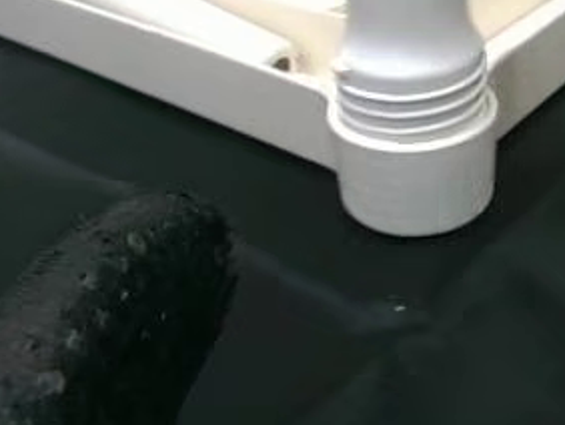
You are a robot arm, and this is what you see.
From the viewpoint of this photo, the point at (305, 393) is 23.0 cm away.
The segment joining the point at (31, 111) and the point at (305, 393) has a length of 23.4 cm.
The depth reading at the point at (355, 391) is 22.8 cm.
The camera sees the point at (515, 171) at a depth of 30.2 cm.
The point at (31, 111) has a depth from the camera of 40.2 cm.
